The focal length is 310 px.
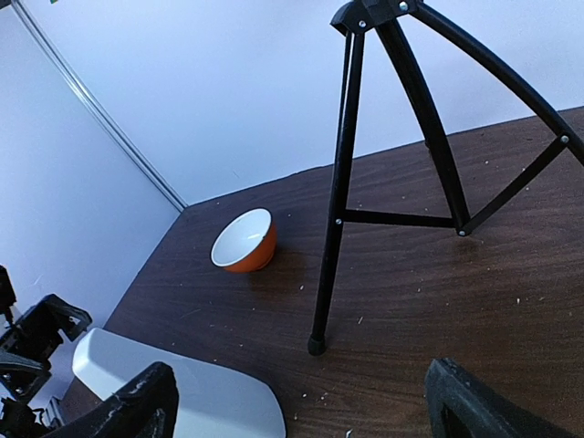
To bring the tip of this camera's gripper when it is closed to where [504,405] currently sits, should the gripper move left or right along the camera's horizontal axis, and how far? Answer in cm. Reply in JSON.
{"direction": "right", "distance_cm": 5.0}

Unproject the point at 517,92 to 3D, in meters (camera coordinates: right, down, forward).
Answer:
(0.153, -0.086, 0.164)

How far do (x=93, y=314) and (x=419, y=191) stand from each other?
85.3cm

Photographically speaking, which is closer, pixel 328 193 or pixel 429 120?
pixel 429 120

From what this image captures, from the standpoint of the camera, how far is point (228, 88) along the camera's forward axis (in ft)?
1.912

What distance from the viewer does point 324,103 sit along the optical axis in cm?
52.9

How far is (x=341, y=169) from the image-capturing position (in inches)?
8.90

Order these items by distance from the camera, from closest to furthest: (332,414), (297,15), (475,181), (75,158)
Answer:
(332,414) < (475,181) < (297,15) < (75,158)

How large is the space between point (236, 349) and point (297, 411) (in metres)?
0.138

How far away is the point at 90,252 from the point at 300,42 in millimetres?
750

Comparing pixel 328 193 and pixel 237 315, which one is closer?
pixel 237 315

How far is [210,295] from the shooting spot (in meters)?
0.508

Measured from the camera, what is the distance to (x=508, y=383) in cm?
18.3

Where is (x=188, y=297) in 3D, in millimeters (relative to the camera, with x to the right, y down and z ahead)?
(-202, 150, 545)

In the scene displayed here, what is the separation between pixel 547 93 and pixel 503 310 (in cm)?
35.7

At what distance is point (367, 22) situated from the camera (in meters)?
0.177

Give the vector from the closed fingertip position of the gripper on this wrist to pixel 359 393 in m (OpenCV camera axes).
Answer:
(0.058, 0.111, 0.162)

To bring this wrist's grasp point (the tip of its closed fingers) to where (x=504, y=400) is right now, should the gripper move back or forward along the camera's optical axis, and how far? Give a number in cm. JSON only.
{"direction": "back", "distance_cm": 3.5}

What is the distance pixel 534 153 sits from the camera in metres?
0.325

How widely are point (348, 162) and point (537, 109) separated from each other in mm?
150

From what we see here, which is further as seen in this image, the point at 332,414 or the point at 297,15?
the point at 297,15

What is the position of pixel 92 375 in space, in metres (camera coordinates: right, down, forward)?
(-0.148, 0.116, 0.172)

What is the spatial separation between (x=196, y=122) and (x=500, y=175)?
2.064 feet

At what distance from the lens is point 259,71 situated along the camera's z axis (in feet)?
1.736

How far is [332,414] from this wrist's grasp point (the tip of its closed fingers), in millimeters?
210

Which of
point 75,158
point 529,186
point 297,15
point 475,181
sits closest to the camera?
point 529,186

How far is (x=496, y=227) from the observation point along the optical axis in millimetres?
294
